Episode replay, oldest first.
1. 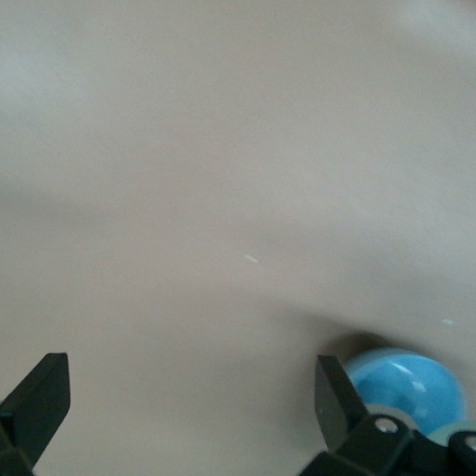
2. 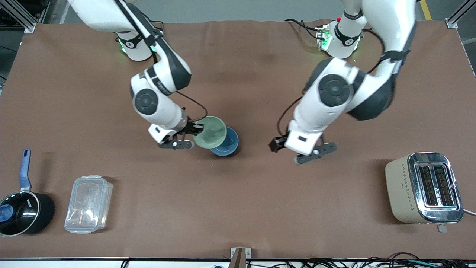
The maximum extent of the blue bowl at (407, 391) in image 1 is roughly 13 centimetres.
